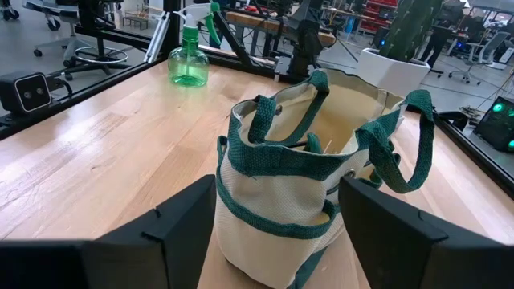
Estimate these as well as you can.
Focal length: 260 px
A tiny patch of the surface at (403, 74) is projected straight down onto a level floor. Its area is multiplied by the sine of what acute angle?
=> 3 degrees
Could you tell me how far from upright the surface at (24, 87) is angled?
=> 6 degrees
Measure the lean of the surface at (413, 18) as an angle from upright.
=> 0 degrees
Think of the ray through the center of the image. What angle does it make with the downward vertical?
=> 59 degrees
